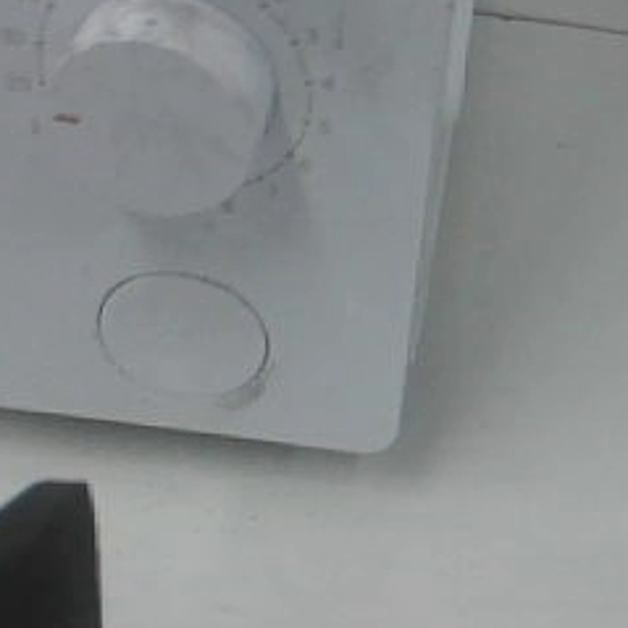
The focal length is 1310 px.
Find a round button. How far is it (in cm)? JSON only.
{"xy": [185, 335], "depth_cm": 27.3}
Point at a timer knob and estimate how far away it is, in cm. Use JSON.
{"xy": [166, 82], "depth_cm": 21.7}
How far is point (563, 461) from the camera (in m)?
0.322
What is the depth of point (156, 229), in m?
0.257
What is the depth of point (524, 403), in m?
0.336
